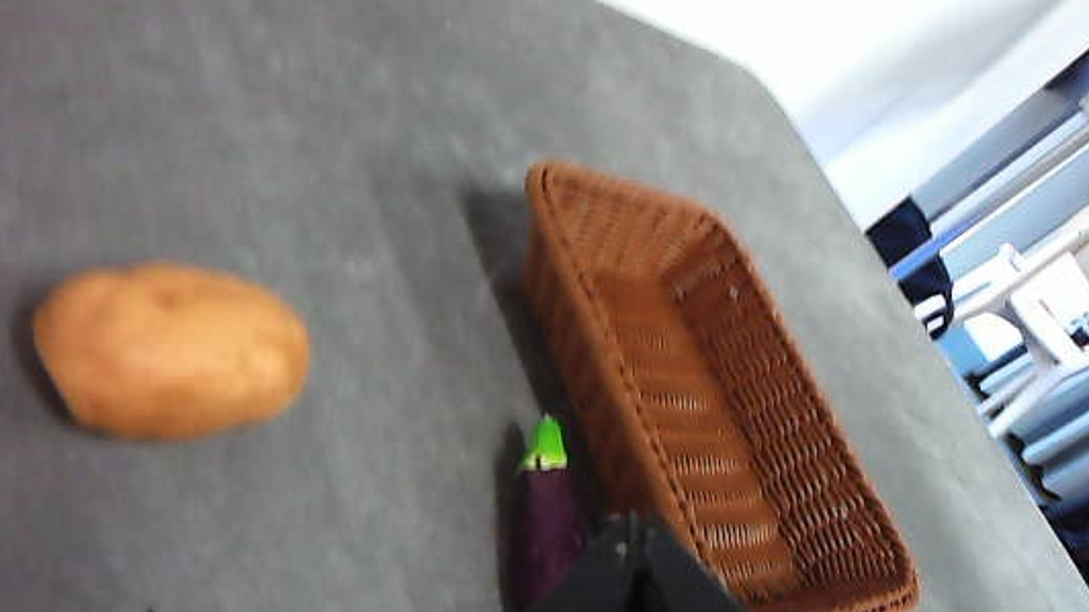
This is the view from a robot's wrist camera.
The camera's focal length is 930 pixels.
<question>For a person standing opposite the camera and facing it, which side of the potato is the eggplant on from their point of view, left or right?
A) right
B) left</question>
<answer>B</answer>
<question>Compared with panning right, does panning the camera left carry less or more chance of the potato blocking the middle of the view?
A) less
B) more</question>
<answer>B</answer>
